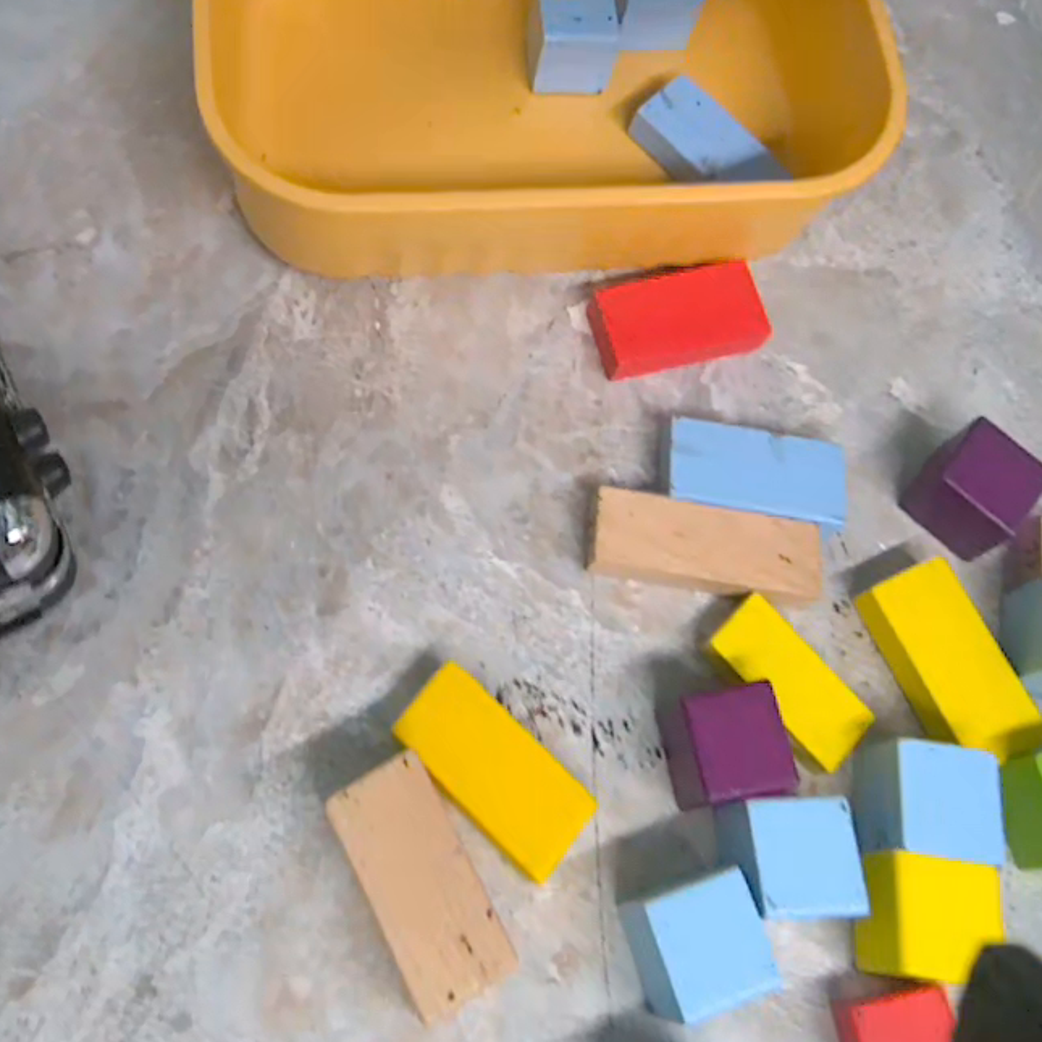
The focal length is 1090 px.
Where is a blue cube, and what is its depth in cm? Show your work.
Position in the image: (706, 957)
Opposite edges: (639, 971), (763, 925)
Size in pixels = sqrt((763 - 639)**2 + (971 - 925)**2) = 132 px
Real size ~ 3.6 cm
Depth = focal length * real size / size in pixels = 1090 * 3.6 / 132 = 29.7 cm
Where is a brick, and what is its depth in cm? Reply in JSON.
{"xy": [490, 768], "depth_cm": 32.6}
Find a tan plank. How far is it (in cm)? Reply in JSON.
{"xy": [393, 821], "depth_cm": 30.3}
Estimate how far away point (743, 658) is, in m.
0.347
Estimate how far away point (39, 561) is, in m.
0.301
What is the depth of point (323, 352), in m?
0.395
